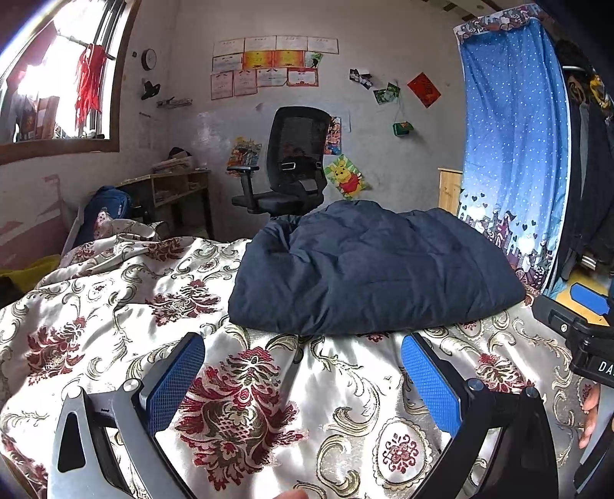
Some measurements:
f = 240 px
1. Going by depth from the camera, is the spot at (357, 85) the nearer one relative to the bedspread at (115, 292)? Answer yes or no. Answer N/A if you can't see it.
No
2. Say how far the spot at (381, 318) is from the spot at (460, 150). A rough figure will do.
262cm
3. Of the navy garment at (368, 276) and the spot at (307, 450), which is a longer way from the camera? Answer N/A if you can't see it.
The navy garment at (368, 276)
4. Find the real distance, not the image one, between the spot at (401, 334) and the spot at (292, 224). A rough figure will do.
29cm
